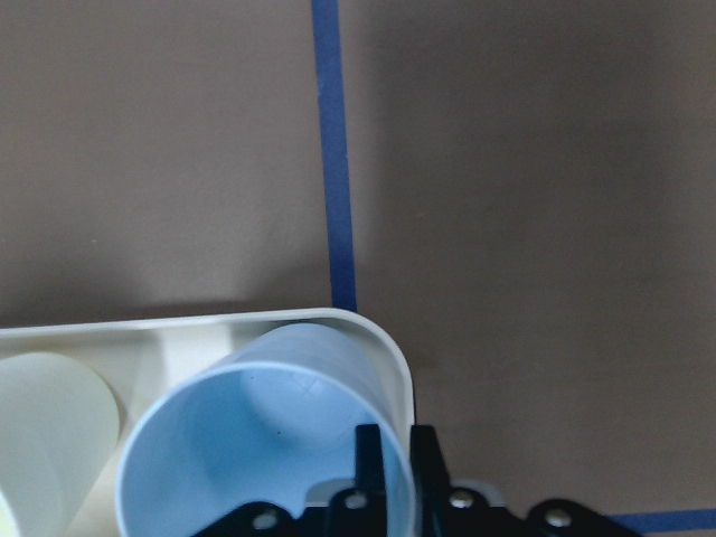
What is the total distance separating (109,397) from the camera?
207 millimetres

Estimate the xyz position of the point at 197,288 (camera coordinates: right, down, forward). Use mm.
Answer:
(-66, 7, 210)

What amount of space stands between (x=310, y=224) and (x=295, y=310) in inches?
1.37

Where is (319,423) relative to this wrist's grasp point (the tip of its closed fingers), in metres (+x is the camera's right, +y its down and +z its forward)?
(-0.029, 0.004, 0.049)

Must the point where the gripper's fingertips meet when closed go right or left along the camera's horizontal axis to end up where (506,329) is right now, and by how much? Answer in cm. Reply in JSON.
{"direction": "right", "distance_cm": 4.8}

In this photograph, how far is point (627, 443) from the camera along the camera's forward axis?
0.734ft

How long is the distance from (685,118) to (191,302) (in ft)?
0.69

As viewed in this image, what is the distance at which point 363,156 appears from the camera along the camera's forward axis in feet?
0.67

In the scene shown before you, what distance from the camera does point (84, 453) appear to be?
0.580 ft

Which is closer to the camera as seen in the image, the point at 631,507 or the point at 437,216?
the point at 437,216

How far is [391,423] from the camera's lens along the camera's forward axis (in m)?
0.15

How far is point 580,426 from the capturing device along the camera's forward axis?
222 mm

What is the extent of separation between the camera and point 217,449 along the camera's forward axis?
180 millimetres

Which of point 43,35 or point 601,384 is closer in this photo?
point 43,35

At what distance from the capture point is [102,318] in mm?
211

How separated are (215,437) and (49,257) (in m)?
0.10

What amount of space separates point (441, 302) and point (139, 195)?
128 millimetres

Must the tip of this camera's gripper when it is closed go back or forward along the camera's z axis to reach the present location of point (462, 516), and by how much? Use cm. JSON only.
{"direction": "back", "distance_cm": 5.2}

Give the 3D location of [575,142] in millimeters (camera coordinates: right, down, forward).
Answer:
(85, -50, 204)

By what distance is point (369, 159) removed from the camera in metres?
0.20

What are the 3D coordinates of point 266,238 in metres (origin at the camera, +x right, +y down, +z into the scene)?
(-0.038, -0.013, 0.208)

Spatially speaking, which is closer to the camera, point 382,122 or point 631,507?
point 382,122

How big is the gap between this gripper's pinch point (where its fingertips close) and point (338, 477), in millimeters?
43

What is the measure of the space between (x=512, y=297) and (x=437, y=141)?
70 millimetres

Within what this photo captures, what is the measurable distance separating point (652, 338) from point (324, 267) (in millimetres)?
140
